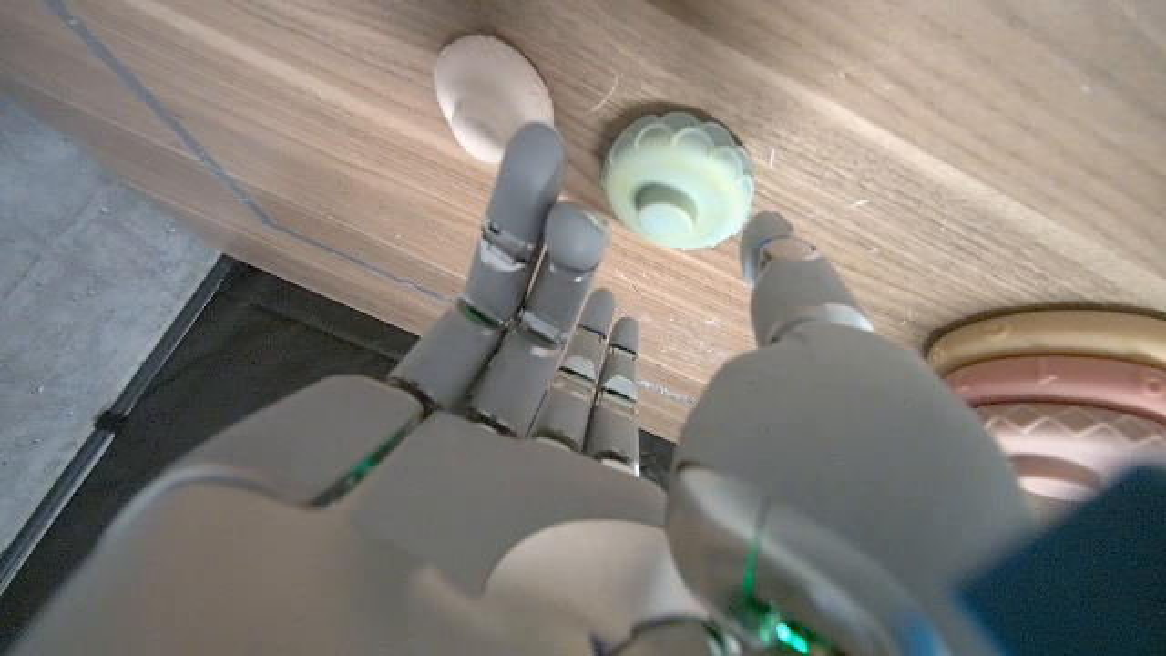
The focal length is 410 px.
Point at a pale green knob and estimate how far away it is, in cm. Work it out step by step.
Position in the image: (678, 179)
Edges: (604, 162), (752, 199)
Apparent span = sqrt((752 - 604)^2 + (199 - 162)^2) = 153 px
Real span: about 6.1 cm
Depth = focal length * real span / apparent span = 410 * 6.1 / 153 = 16.3 cm
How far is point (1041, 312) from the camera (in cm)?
17.4
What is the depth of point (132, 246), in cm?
53.9
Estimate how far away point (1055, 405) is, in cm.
16.5
